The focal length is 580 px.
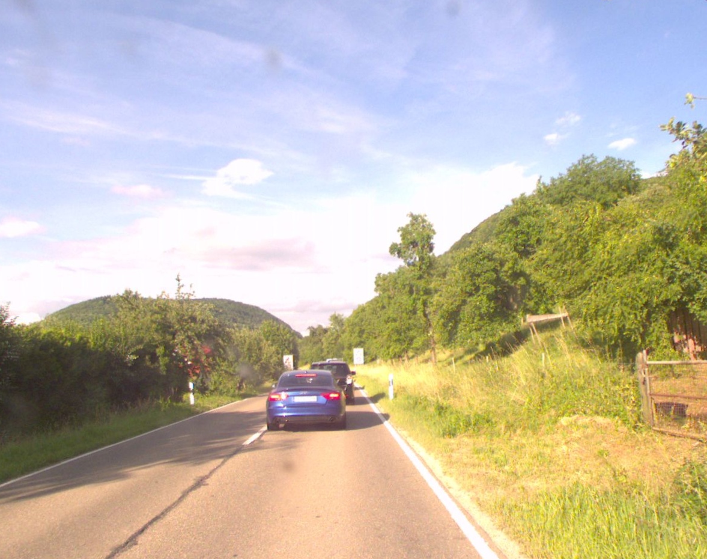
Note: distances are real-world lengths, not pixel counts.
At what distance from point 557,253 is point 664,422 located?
9403 mm

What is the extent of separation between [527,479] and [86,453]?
8013mm

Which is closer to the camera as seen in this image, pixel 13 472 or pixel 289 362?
pixel 13 472

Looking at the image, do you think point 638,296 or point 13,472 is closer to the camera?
point 13,472

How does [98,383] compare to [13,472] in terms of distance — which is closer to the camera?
[13,472]

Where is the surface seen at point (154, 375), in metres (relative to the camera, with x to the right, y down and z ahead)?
(-8.64, 4.12, 24.58)

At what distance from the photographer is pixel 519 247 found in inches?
1223

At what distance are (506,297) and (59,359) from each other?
2372 cm

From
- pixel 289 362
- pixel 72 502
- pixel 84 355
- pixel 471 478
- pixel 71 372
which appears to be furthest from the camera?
pixel 289 362

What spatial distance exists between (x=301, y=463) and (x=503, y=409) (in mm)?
5775

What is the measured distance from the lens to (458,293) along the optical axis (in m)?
31.7

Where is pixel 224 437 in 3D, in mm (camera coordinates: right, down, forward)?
(-2766, 3321, 12026)

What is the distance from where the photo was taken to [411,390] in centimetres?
2083

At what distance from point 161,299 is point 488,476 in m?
28.4

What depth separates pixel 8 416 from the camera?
1649cm

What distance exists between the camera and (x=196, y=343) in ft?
104

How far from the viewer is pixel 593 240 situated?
16728 mm

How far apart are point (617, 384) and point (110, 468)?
8.88 meters

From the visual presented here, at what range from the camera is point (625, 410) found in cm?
981

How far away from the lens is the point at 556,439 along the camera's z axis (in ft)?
32.7

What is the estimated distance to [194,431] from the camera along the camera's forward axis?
44.8 ft

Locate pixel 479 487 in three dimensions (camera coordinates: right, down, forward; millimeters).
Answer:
(1496, 2442, 6708)

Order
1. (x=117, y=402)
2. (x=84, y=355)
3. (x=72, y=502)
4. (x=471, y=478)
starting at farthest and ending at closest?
(x=117, y=402) → (x=84, y=355) → (x=471, y=478) → (x=72, y=502)
